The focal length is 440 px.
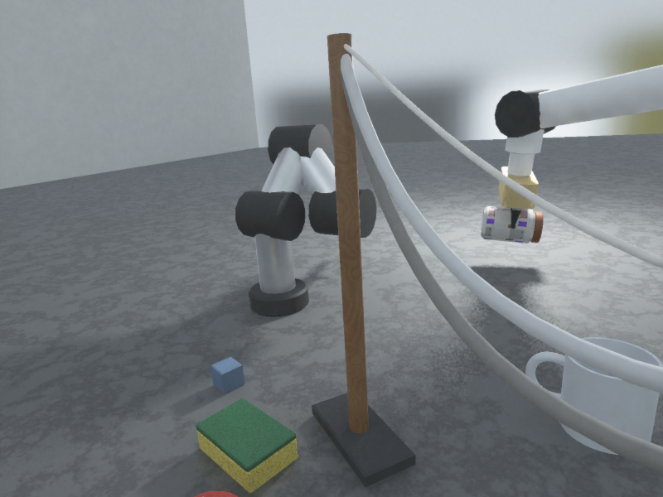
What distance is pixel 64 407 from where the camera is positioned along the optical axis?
551 millimetres

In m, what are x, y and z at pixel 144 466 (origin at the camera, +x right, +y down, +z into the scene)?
(-0.188, 0.220, 0.447)

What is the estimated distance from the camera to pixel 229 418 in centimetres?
46.4

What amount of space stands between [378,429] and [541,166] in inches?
89.67

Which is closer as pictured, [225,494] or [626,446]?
[626,446]

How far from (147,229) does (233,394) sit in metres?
1.090

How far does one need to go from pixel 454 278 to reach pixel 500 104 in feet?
1.121

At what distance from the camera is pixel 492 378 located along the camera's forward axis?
1.829 feet

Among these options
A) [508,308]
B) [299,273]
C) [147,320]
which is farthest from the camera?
[299,273]

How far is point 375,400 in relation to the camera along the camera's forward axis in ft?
1.733

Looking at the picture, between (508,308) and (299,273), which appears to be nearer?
(508,308)

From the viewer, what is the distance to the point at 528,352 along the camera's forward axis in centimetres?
61.0

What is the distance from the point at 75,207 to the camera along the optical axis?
2010mm

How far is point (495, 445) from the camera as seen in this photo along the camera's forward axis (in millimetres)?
447

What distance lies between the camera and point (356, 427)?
1.485ft

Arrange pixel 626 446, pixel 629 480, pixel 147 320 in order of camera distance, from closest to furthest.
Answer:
pixel 626 446, pixel 629 480, pixel 147 320

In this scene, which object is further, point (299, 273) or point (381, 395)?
point (299, 273)

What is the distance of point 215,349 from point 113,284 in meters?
0.441

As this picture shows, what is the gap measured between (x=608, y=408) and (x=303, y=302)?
1.593 ft

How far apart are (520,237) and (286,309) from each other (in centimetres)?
49.1

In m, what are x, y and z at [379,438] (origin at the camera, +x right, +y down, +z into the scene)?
(0.048, 0.191, 0.445)

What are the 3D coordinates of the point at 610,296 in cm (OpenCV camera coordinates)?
(48.3, 8.2, 76.8)

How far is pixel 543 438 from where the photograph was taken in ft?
1.482
